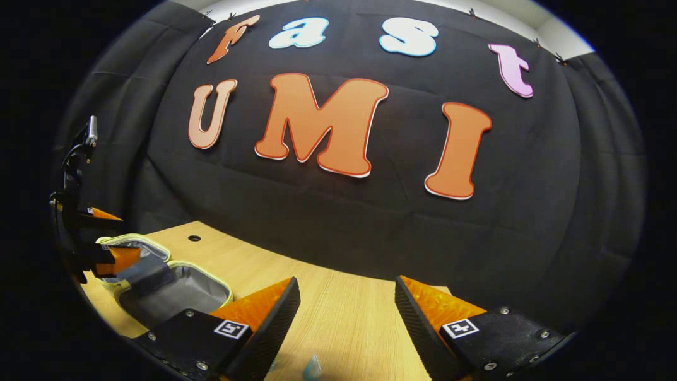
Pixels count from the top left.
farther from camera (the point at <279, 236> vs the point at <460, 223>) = The point at <279, 236>
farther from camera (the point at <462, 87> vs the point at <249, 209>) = The point at <249, 209>
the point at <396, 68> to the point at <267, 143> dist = 17.9 inches
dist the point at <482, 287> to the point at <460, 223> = 13.6 inches
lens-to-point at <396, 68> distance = 18.3 inches
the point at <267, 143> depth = 22.2 inches
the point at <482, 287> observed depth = 20.4 inches
